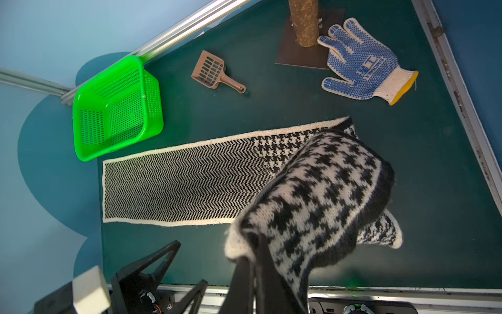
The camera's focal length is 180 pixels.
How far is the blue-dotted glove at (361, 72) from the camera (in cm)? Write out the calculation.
Physical size ≈ 22.1 cm
Edges: (319, 37), (396, 101)
Size in pixels = √((396 − 319)² + (101 − 37)²) = 100 px
Depth = focal length × physical size ÷ size in pixels = 180 × 22.1 ÷ 100 = 39.8 cm
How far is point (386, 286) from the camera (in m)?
0.357
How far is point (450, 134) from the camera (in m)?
0.340
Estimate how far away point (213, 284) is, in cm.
50.4
